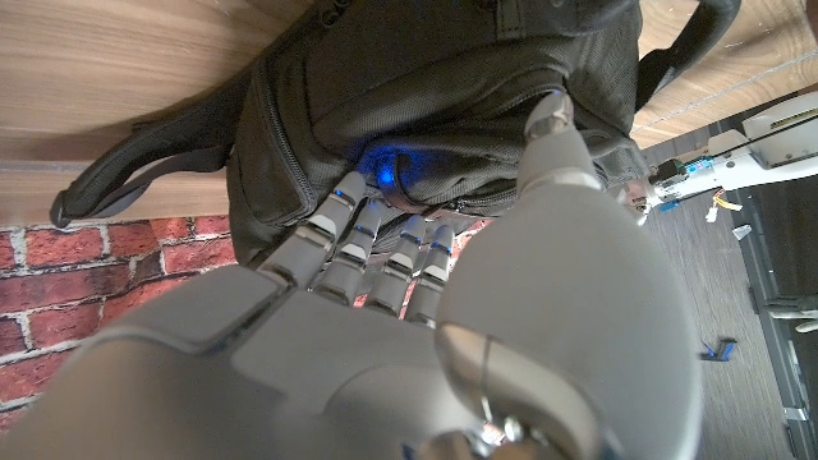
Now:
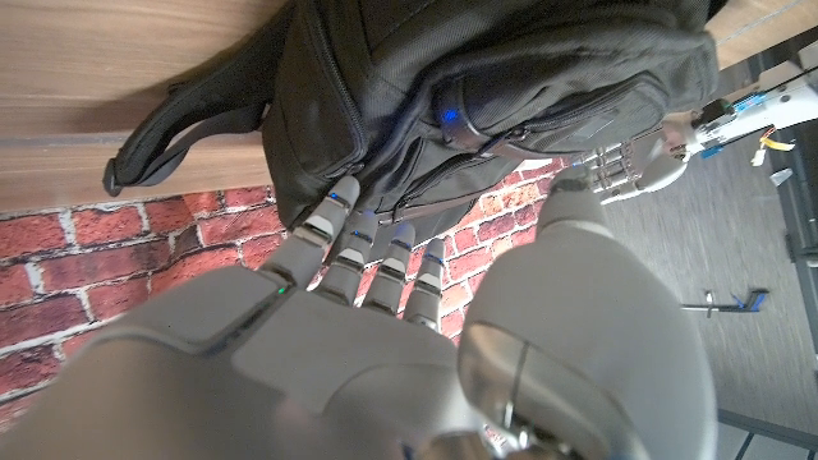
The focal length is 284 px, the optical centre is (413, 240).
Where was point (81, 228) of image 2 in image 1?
[33, 248]
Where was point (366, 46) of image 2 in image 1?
[308, 117]
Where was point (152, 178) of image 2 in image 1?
[107, 210]
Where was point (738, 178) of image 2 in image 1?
[704, 230]
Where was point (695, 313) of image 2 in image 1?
hidden
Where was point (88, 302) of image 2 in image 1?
[29, 327]
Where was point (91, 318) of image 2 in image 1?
[29, 346]
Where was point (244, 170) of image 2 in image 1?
[216, 200]
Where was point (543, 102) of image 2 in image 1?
[469, 185]
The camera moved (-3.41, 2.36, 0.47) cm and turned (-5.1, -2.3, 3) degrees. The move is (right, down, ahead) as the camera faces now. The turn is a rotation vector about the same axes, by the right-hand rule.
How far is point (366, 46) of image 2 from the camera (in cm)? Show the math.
In image 1: (308, 117)
Lens distortion: small, but non-square pixels can throw off triangulation
Depth by eye ≈ 16.7 cm
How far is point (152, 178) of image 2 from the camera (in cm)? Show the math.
In image 1: (107, 210)
Lens distortion: small
Corrected for the turn = (107, 210) rotated by (5.1, 2.3, -3) degrees = (126, 201)
Parallax in x = 126 − 152 = -26 px
Pixels from centre = 126 − 413 = -287 px
Depth = (focal length × move right − pixels from centre × move ahead) / parallax = (284 × (-3.41) − (-287) × 0.47) / (-26) = (-968.44 − (-134.89)) / (-26) = -833.55 / (-26) = 32.1 cm
